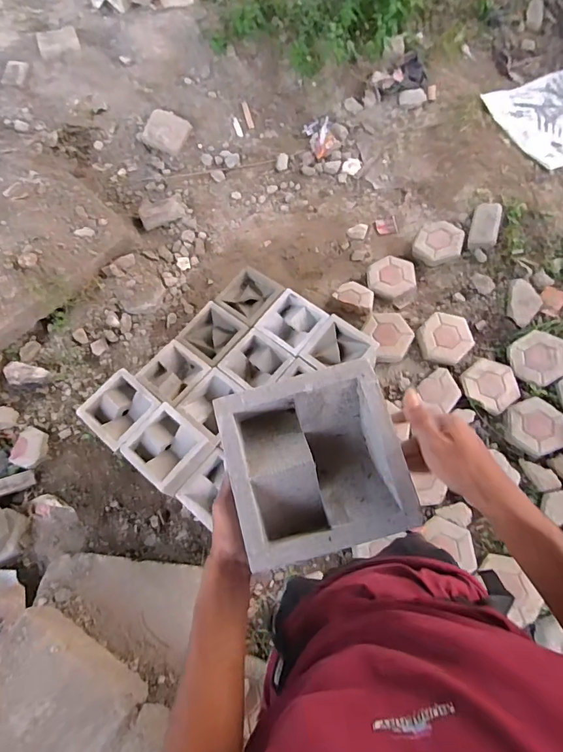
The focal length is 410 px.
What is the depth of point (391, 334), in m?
1.671
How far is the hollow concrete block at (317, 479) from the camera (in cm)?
49.7
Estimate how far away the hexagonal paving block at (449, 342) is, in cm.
167.5
